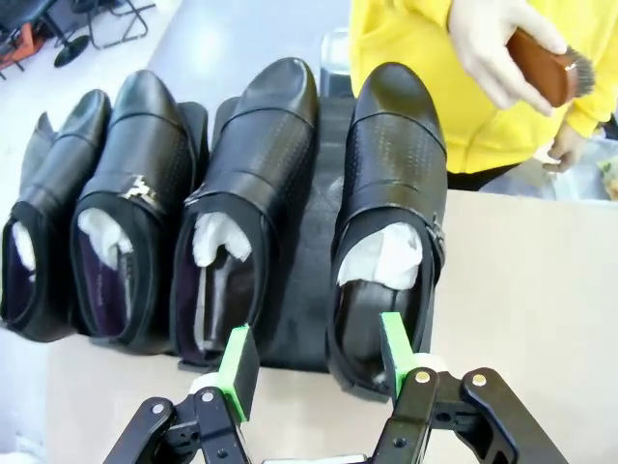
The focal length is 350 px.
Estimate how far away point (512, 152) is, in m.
0.53
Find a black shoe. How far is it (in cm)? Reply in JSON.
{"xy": [261, 168], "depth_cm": 24.1}
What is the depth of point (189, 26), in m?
1.90
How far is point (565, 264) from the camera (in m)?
0.36
